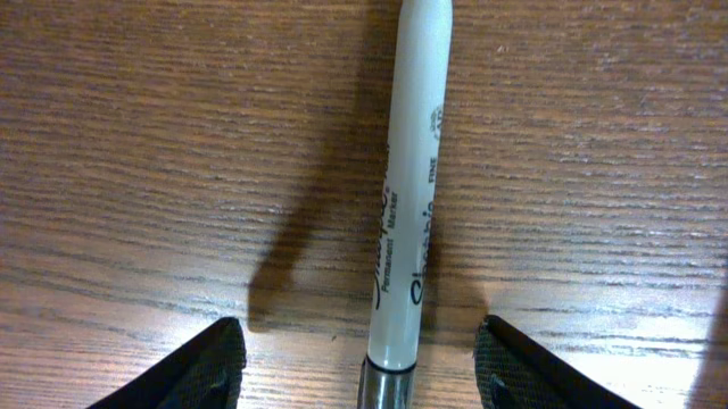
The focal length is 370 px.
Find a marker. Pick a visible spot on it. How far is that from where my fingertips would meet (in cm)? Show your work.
Where the fingertips would meet: pixel (360, 335), depth ≈ 9.5 cm
Marker: pixel (423, 22), depth ≈ 7.4 cm
Ahead = object depth - fingertip depth = 7.4 - 9.5 = -2.1 cm
Right of the fingertips ≈ 1.3 cm
Down from the fingertips ≈ -7.1 cm
Straight-line distance = sqrt(ahead^2 + right^2 + down^2) = sqrt((-2.1)^2 + 1.3^2 + (-7.1)^2) = 7.5 cm
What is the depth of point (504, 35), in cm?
8.0
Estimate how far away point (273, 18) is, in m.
0.08
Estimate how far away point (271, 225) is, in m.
0.10
